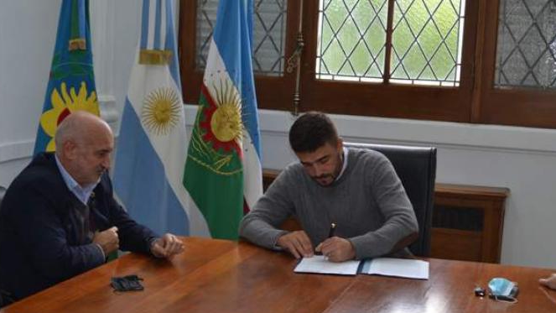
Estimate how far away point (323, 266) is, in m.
2.89
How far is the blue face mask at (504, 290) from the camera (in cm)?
267.0
